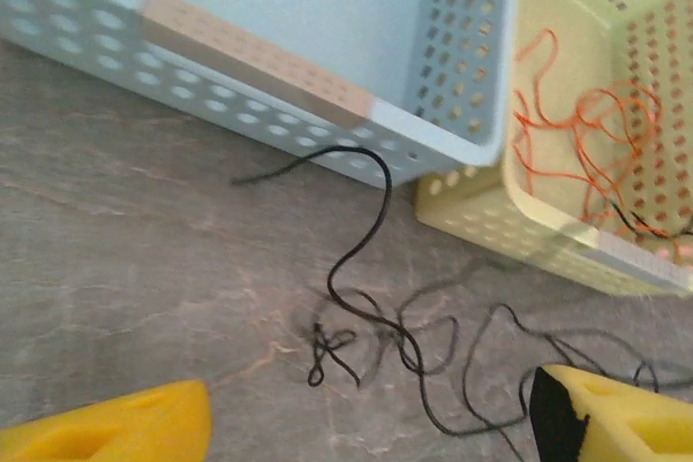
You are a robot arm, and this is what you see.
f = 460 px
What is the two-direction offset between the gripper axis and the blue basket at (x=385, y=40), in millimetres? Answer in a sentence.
It's 9 millimetres to the right and 51 millimetres up in the gripper's frame.
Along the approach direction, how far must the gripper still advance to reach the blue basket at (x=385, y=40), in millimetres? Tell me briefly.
Approximately 238 millimetres.
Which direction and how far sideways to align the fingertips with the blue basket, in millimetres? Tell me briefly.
Something like 9 millimetres to the right.
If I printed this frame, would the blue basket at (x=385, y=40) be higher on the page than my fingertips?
Yes.
